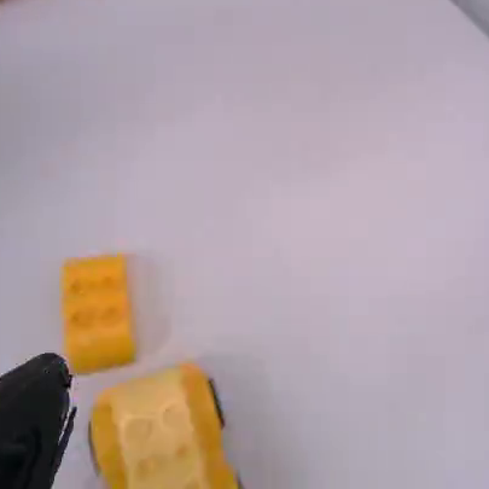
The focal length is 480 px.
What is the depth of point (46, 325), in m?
0.25
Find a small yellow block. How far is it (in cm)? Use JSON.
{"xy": [99, 314], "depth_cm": 24.3}
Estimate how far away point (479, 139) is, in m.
0.38
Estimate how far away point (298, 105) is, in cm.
35.4
